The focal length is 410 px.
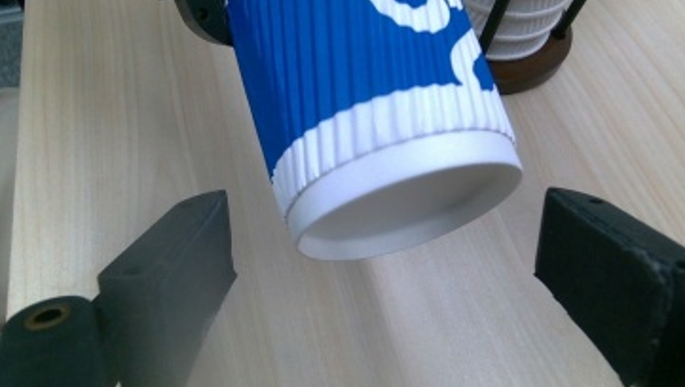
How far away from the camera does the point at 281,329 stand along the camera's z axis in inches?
7.12

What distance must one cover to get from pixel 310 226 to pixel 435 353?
120mm

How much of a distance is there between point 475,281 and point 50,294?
19.0cm

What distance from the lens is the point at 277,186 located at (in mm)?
95

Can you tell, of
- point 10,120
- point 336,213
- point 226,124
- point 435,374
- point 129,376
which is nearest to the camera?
point 129,376

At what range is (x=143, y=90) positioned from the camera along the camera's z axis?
23.3cm

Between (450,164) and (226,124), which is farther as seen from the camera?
(226,124)

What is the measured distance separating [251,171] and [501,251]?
0.131m

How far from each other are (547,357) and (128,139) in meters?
0.230

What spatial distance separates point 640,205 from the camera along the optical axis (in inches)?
8.32

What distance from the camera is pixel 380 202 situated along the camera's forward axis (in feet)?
0.279

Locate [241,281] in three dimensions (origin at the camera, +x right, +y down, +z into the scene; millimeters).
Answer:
(-46, 40, 189)

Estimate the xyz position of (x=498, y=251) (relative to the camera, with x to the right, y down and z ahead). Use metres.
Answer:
(0.075, 0.028, 0.199)

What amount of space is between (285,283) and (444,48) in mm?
135

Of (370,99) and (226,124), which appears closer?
(370,99)

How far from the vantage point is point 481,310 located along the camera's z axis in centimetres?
18.7

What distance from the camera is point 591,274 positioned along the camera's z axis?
3.15 inches

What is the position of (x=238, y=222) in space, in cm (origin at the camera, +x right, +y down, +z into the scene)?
(-5.0, 1.4, 20.1)

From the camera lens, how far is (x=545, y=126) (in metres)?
0.231

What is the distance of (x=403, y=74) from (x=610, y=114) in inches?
8.40

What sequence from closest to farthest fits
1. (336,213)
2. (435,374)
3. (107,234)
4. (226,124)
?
(336,213) → (435,374) → (107,234) → (226,124)

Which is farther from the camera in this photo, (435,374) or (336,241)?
(435,374)

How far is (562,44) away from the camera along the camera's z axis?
0.242 m
